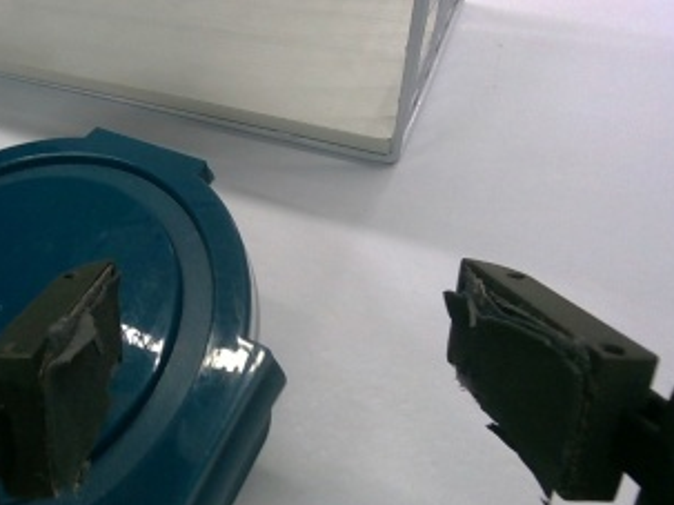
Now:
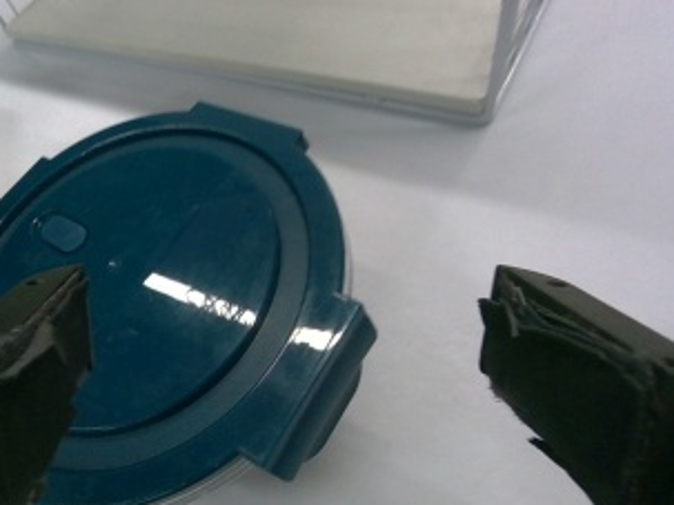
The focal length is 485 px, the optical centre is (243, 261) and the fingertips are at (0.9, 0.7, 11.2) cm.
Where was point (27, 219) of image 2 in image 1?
out of view
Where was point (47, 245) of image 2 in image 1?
out of view
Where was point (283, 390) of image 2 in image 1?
[186, 450]
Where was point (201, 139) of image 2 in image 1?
[96, 167]
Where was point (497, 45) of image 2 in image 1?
[402, 88]
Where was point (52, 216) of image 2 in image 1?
out of view
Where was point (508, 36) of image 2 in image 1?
[411, 80]
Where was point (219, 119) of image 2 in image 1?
[117, 146]
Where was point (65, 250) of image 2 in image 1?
out of view
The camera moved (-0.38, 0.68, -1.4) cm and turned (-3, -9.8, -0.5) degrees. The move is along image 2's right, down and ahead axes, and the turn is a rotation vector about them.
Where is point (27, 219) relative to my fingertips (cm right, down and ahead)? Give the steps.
In image 1: out of view, so can't triangulate
Depth by eye ≈ 18.4 cm
Right of the camera = (x − centre x) × depth / focal length = (27 − 243) × 18.4 / 485 = -8.2 cm
Down from the camera = (y − centre y) × depth / focal length = (219 − 261) × 18.4 / 485 = -1.6 cm
Offset = (right, down, depth) − fingertips = (-8.2, -1.6, 18.4) − (0.9, 0.7, 11.2) = (-9.1, -2.3, 7.2) cm
If I closed now, would that point be between the fingertips? no
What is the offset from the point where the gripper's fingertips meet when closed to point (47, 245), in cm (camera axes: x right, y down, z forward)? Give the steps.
In image 1: out of view, so can't triangulate
Depth by eye ≈ 17.4 cm
Right of the camera = (x − centre x) × depth / focal length = (47 − 243) × 17.4 / 485 = -7.0 cm
Down from the camera = (y − centre y) × depth / focal length = (245 − 261) × 17.4 / 485 = -0.6 cm
Offset = (right, down, depth) − fingertips = (-7.0, -0.6, 17.4) − (0.9, 0.7, 11.2) = (-7.9, -1.3, 6.2) cm
If I closed now, would that point be between the fingertips? no
